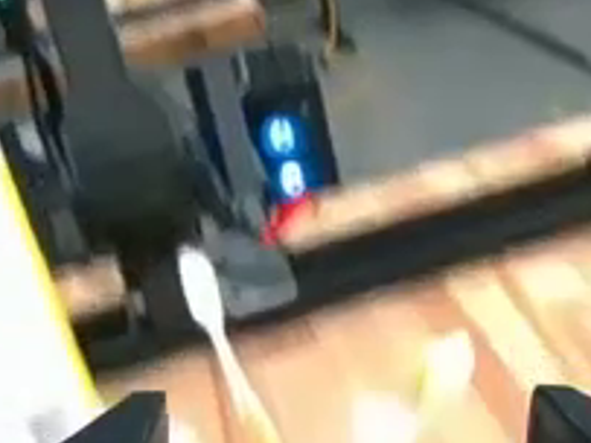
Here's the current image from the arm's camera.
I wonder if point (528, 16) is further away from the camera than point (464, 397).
Yes.
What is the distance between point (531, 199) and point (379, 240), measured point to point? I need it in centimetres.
Around 11.3 centimetres.
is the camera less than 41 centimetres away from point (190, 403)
No.
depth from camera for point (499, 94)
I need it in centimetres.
Around 342.8 centimetres.
